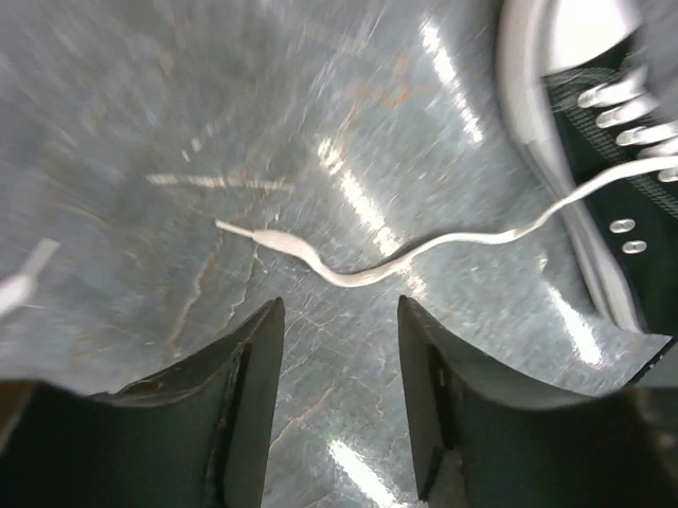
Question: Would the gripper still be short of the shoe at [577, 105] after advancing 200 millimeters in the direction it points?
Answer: no

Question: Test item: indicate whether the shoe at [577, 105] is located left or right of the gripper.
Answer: right

